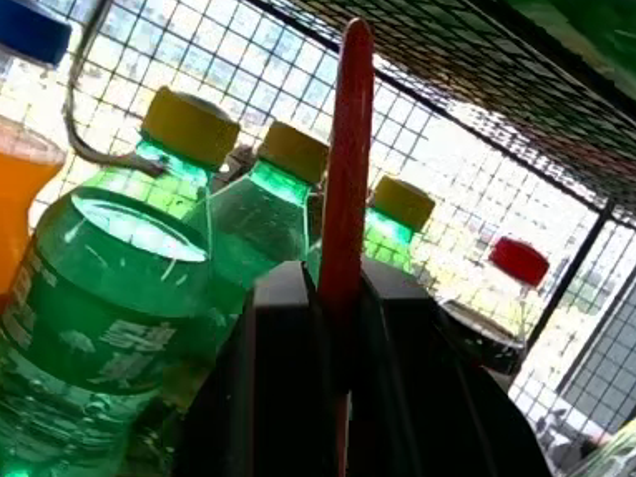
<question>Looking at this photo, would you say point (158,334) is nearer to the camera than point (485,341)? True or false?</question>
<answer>True.</answer>
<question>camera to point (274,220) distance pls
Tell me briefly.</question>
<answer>The estimated depth of point (274,220) from the camera is 28.0 cm.</answer>
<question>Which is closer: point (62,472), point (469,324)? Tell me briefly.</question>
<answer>Looking at point (62,472) and point (469,324), what sits nearer the lens is point (62,472).</answer>
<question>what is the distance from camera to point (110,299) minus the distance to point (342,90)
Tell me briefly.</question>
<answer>Relative to the camera, point (110,299) is deeper than point (342,90) by 10.8 cm.</answer>
